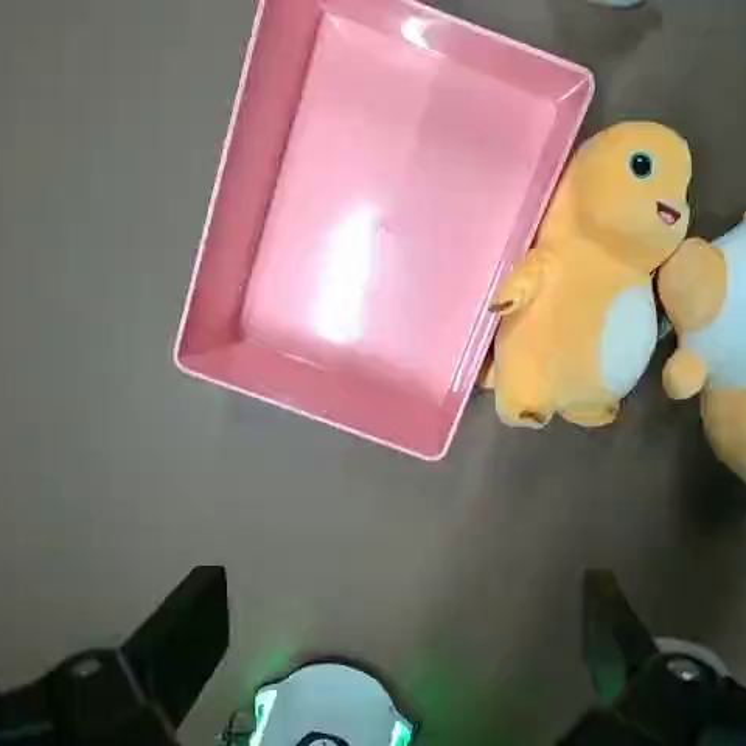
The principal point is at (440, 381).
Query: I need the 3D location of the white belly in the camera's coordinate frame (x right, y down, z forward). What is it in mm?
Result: (142, -44, 451)
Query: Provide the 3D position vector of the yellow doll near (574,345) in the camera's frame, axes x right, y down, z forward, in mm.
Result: (99, -27, 446)
